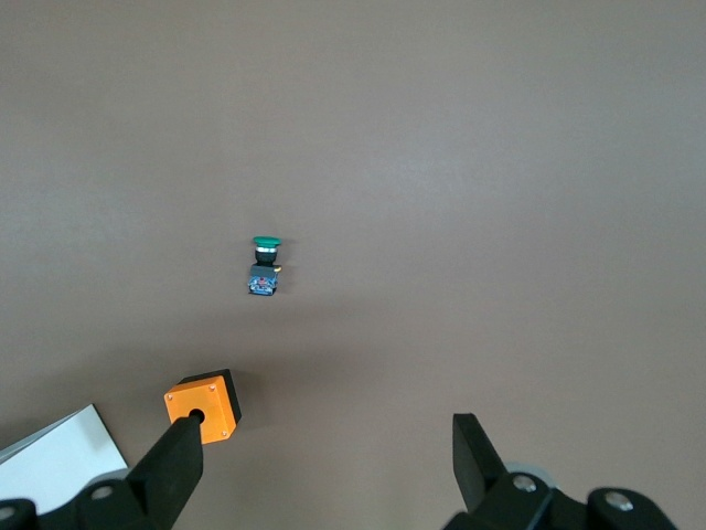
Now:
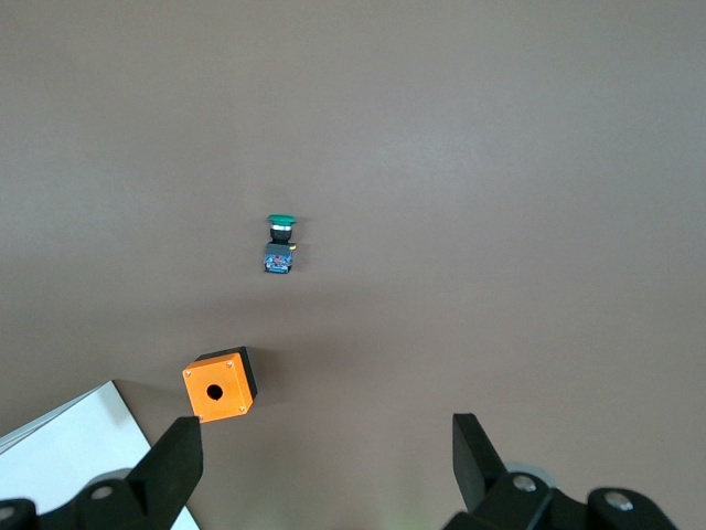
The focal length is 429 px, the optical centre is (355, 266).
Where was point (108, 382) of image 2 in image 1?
[89, 406]
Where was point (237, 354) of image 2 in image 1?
[221, 377]
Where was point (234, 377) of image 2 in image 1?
[217, 400]
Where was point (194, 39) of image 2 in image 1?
[181, 63]
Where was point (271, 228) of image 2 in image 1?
[256, 250]
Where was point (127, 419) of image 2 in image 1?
[107, 444]
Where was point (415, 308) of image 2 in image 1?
[400, 330]
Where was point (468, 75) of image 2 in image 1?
[451, 100]
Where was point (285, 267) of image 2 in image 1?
[269, 289]
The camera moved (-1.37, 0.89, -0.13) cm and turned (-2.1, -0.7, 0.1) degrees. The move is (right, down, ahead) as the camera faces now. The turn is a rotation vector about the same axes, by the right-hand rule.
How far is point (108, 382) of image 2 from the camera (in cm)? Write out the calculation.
Match in image 1: (89, 406)
Lens distortion: small
With the camera's turn undone = (89, 406) rotated by (2.1, 0.7, -0.1) degrees = (99, 388)
Shift in x = 99 - 108 = -9 px, too small to triangulate
Depth by eye ≈ 62.5 cm
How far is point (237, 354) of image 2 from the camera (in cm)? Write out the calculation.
Match in image 1: (221, 377)
Lens distortion: small
With the camera's turn undone = (221, 377) rotated by (2.1, 0.7, -0.1) degrees = (228, 360)
Shift in x = 228 - 237 = -9 px, too small to triangulate
Depth by eye ≈ 59.7 cm
